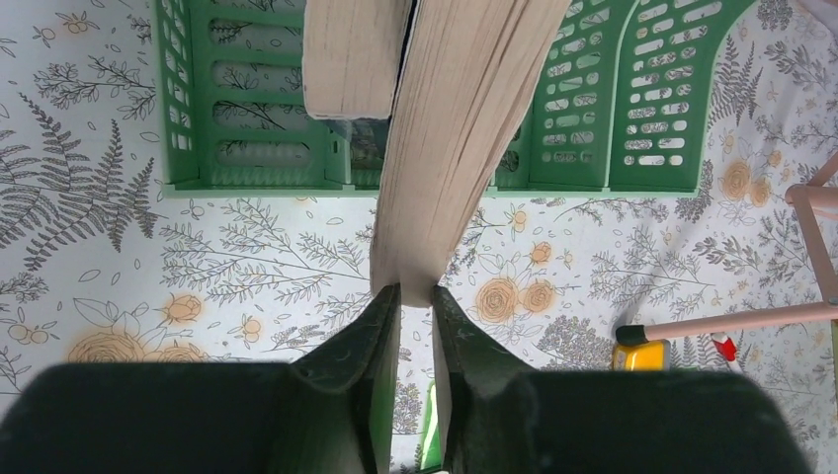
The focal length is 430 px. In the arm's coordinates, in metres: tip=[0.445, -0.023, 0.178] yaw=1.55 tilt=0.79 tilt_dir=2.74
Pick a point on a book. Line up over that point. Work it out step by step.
Book: pixel (481, 39)
Going straight down, the gripper lands at: (336, 235)
Gap right in the picture ≈ -0.001 m
Gap up in the picture ≈ 0.071 m
Picture right, in the arm's axes = (cos(yaw), sin(yaw)) = (cos(1.55), sin(1.55)) = (0.021, 1.000)
Picture up, in the arm's axes = (-sin(yaw), cos(yaw)) = (-1.000, 0.021)
Move = gap right × picture right + gap up × picture up = -0.001 × (0.021, 1.000) + 0.071 × (-1.000, 0.021) = (-0.071, 0.000) m
Goal = tip + move = (0.445, -0.023) + (-0.071, 0.000) = (0.374, -0.023) m
Length of the move = √((-0.071)² + 0.000²) = 0.071 m
Lined up to begin with (within 0.02 m)? 0.071 ≥ 0.02, so no
